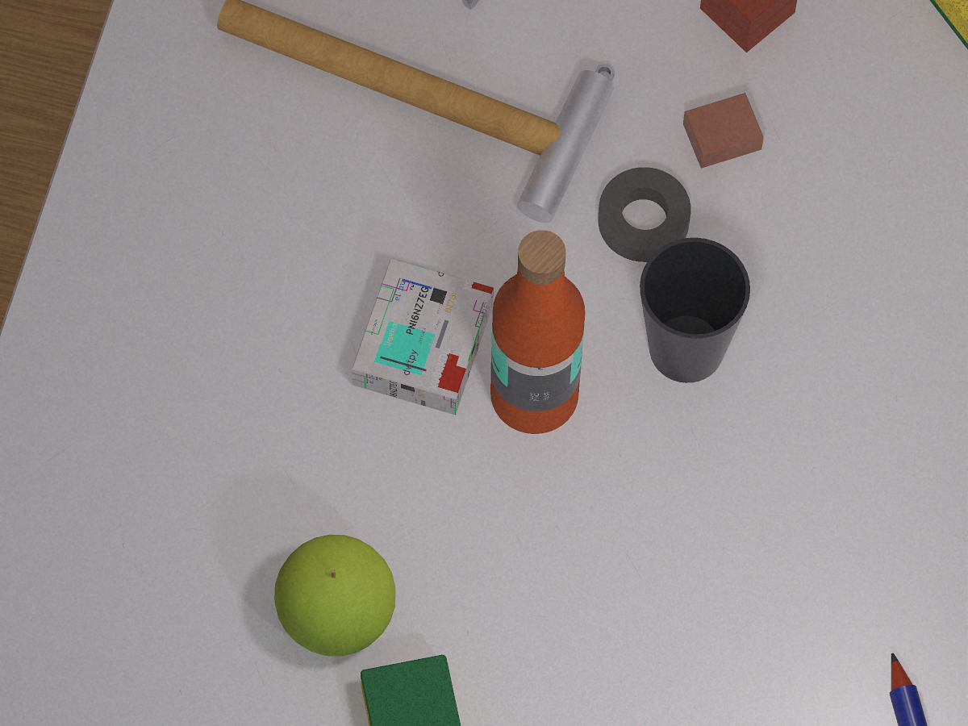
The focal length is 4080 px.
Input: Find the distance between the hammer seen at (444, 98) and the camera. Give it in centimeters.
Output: 283 centimetres.
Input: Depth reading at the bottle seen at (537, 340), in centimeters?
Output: 262 centimetres.
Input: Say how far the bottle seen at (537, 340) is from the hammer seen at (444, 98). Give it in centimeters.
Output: 27 centimetres.
